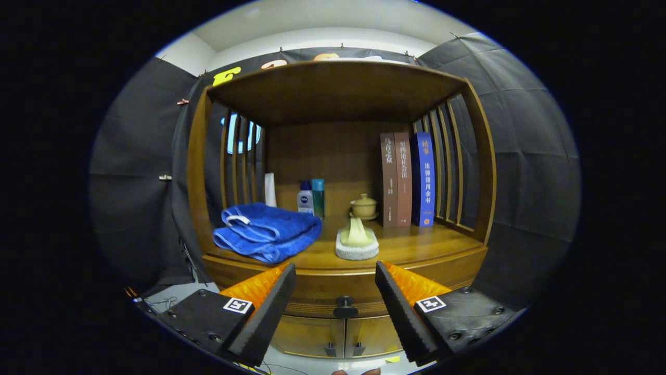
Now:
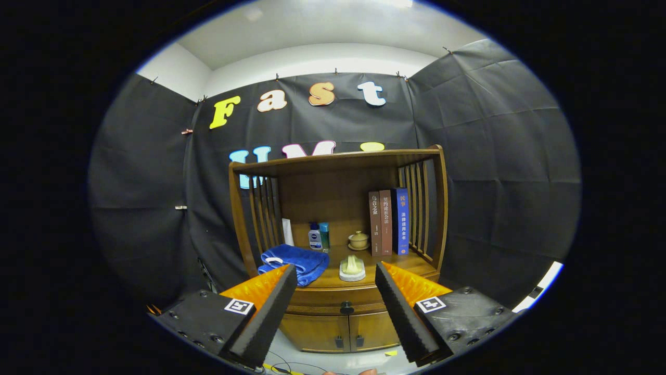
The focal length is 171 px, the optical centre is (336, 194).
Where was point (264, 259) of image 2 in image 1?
[225, 218]
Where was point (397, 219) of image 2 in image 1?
[419, 172]
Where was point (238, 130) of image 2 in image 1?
hidden
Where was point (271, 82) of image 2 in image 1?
[274, 54]
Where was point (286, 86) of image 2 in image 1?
[290, 57]
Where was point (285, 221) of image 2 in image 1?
[268, 176]
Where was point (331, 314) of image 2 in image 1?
[320, 316]
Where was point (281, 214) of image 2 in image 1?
[264, 171]
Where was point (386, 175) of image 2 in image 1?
[398, 129]
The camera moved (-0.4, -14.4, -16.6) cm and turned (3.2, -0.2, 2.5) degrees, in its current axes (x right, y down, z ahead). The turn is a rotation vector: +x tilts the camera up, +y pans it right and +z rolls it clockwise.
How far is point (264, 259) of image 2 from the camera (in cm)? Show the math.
Match in image 1: (225, 218)
Lens distortion: too large to triangulate
Depth by eye ≈ 45.6 cm
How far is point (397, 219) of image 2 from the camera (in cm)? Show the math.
Match in image 1: (419, 172)
Lens distortion: too large to triangulate
Depth by eye ≈ 54.7 cm
